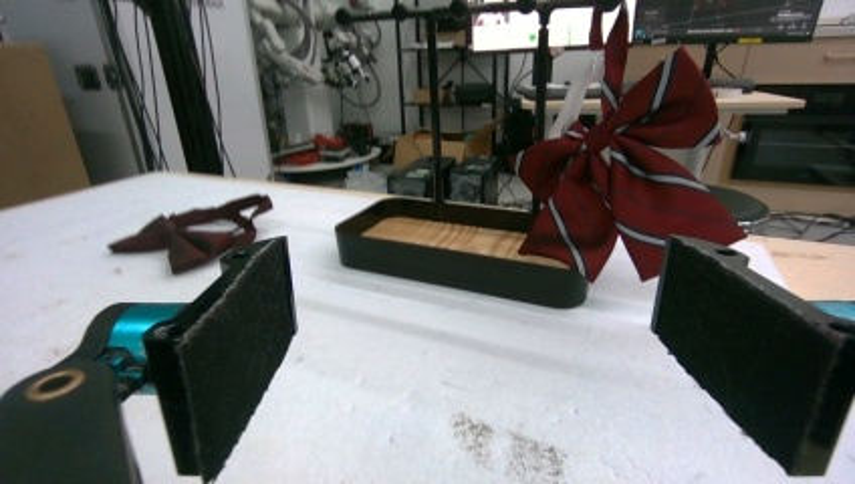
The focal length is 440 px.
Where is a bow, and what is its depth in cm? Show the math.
Position in the image: (624, 192)
Opposite edges: (578, 268), (706, 88)
Size in the image = √((706 − 578)² + (268 − 88)²) = 221 px
True size ≈ 12.2 cm
Depth = focal length × true size ÷ size in the image = 440 × 12.2 ÷ 221 = 24.3 cm
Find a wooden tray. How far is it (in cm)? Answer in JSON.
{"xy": [458, 255], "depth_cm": 30.5}
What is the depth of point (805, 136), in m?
2.02
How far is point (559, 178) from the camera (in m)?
0.30
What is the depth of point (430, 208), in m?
0.41
